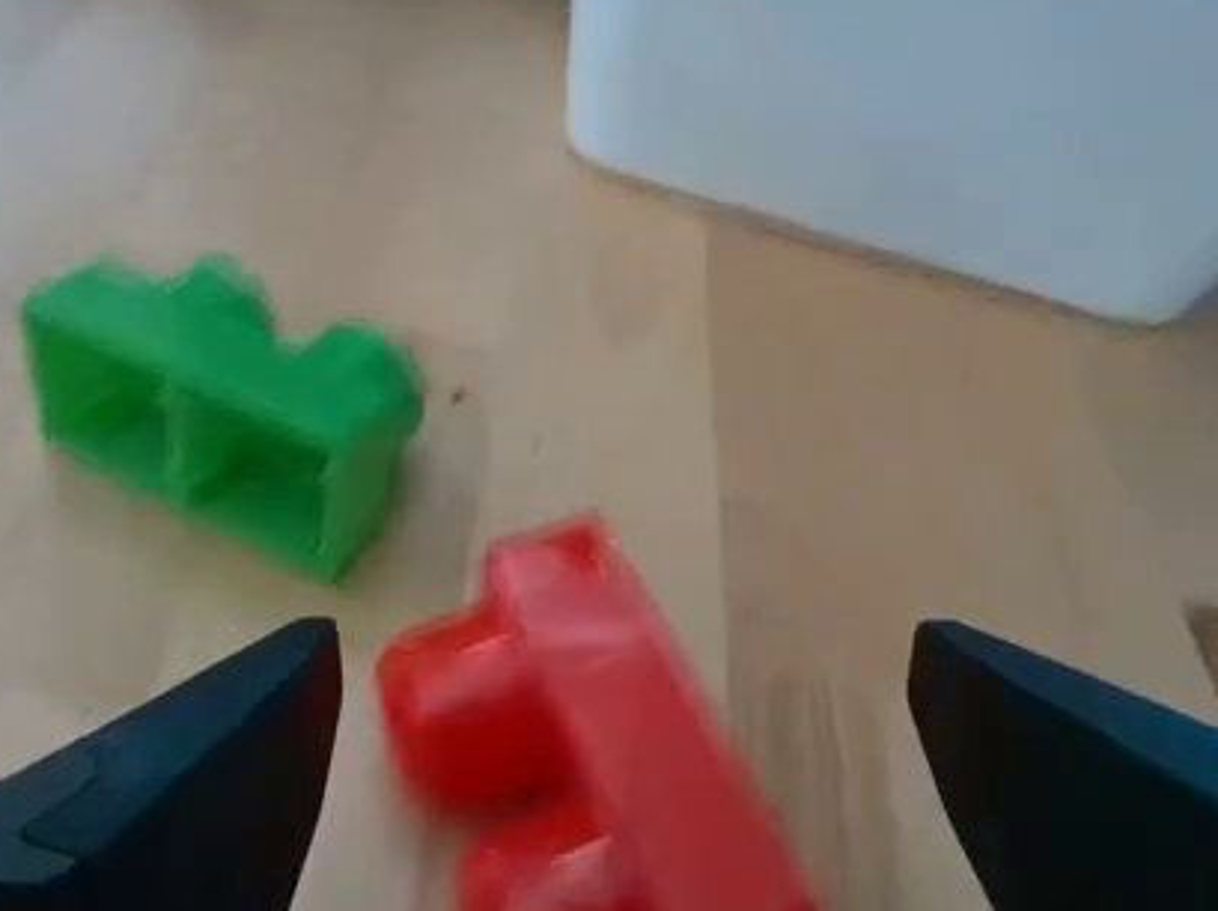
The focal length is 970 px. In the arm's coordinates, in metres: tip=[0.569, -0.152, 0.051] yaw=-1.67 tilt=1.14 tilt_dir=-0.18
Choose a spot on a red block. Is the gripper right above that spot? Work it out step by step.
Red block: at (588, 799)
Spot straight below the gripper: (599, 744)
Gap right in the picture ≈ 0.000 m
Gap up in the picture ≈ -0.005 m
Picture right, in the arm's axes = (cos(yaw), sin(yaw)) = (cos(-1.67), sin(-1.67)) = (-0.099, -0.995)
Picture up, in the arm's axes = (-sin(yaw), cos(yaw)) = (0.995, -0.099)
Move = gap right × picture right + gap up × picture up = 0.000 × (-0.099, -0.995) + (-0.005) × (0.995, -0.099) = (-0.005, 0.000) m
Target = tip + move = (0.569, -0.152) + (-0.005, 0.000) = (0.564, -0.152) m
Distance to move = √((-0.005)² + 0.000²) = 0.005 m
Lined up (within 0.02 m)? 0.005 < 0.02, so yes
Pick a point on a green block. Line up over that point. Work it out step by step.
Green block: at (212, 412)
Spot straight below the gripper: (599, 744)
Gap right in the picture ≈ -0.060 m
Gap up in the picture ≈ 0.059 m
Picture right, in the arm's axes = (cos(yaw), sin(yaw)) = (cos(-1.67), sin(-1.67)) = (-0.099, -0.995)
Picture up, in the arm's axes = (-sin(yaw), cos(yaw)) = (0.995, -0.099)
Move = gap right × picture right + gap up × picture up = -0.060 × (-0.099, -0.995) + 0.059 × (0.995, -0.099) = (0.065, 0.054) m
Target = tip + move = (0.569, -0.152) + (0.065, 0.054) = (0.634, -0.098) m
Distance to move = √(0.065² + 0.054²) = 0.085 m
Already lined up (within 0.02 m)? 0.085 ≥ 0.02, so no
